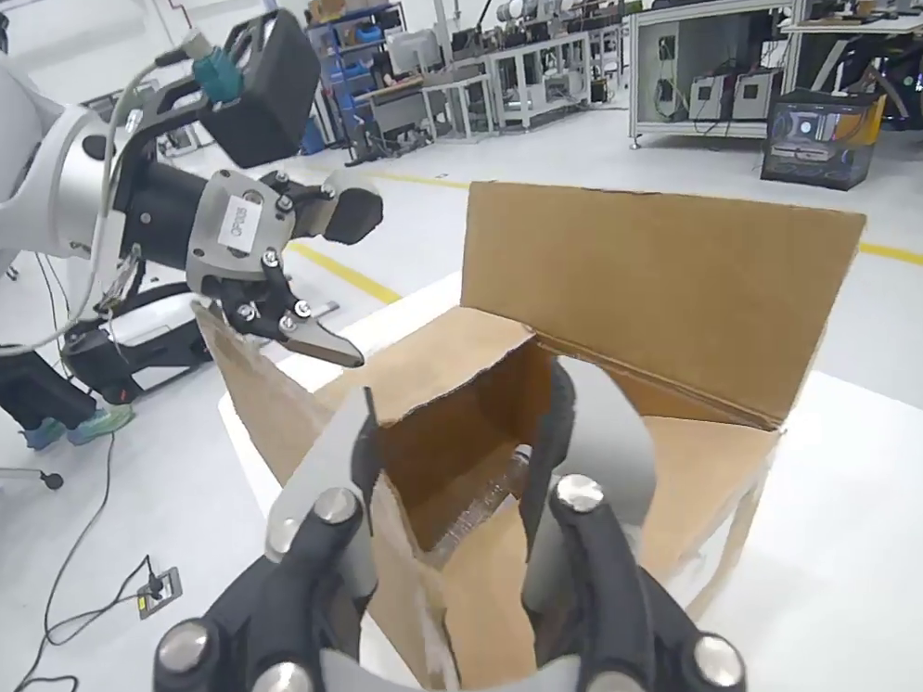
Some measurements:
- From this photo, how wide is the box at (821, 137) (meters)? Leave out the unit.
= 0.51
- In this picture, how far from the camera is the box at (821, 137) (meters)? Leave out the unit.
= 2.11
